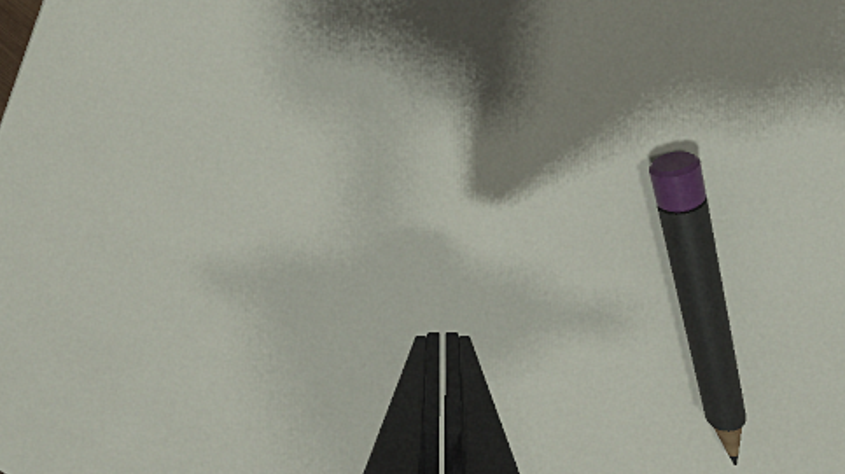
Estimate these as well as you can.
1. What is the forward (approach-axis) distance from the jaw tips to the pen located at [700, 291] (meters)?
0.031 m
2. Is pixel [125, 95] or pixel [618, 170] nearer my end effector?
pixel [618, 170]
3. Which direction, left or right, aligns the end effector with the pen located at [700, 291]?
right
